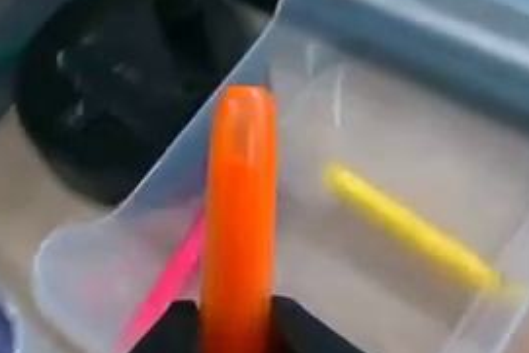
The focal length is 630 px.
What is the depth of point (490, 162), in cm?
27.8
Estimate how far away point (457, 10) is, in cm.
25.5
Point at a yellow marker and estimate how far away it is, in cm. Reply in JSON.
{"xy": [406, 231], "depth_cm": 26.5}
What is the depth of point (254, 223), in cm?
9.7
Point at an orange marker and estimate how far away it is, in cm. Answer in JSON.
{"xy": [239, 236], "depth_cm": 9.7}
